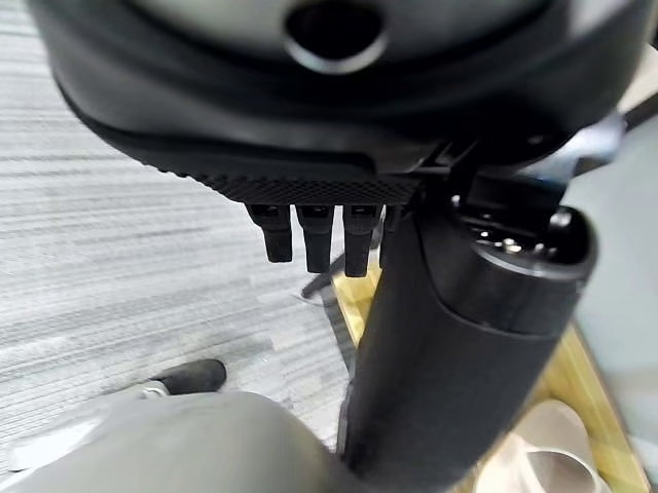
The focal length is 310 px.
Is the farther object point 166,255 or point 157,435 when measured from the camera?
point 166,255

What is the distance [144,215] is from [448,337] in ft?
2.10

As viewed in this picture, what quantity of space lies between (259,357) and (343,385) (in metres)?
0.18

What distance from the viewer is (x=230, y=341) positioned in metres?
0.57

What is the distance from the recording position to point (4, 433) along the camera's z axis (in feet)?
1.39

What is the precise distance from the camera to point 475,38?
0.04 meters

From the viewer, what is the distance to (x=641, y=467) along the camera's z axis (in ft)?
1.43

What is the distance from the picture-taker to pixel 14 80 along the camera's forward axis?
20.94 inches

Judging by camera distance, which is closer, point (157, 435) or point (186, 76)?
point (186, 76)

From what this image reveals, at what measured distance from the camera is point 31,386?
17.72 inches

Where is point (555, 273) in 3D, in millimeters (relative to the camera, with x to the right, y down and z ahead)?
(32, 2, 47)

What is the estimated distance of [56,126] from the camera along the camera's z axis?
544 mm

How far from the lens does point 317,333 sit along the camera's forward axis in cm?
64.3

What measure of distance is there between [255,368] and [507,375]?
580 millimetres

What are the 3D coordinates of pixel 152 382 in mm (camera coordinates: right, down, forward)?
(-295, 193, 488)

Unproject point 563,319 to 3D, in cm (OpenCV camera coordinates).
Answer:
(3.7, 1.0, 5.2)

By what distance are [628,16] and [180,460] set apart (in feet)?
0.34

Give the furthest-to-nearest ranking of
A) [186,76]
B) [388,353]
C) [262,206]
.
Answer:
[262,206], [388,353], [186,76]

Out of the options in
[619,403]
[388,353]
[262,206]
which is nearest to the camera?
[388,353]

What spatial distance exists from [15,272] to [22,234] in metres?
0.06

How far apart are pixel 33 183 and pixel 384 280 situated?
69.3 centimetres

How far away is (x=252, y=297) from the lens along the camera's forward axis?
0.60 m

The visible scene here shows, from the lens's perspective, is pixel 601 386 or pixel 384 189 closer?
pixel 384 189
